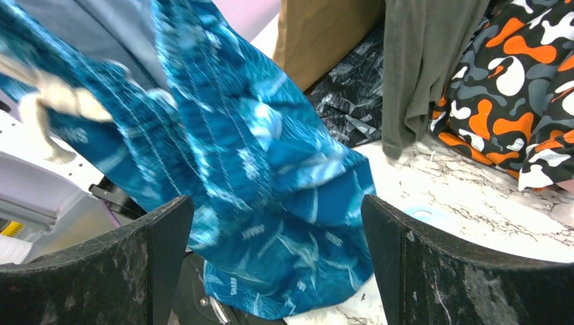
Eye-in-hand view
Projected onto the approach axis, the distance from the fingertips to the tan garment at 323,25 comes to three hundred twenty-four millimetres.
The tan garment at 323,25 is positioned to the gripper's right.
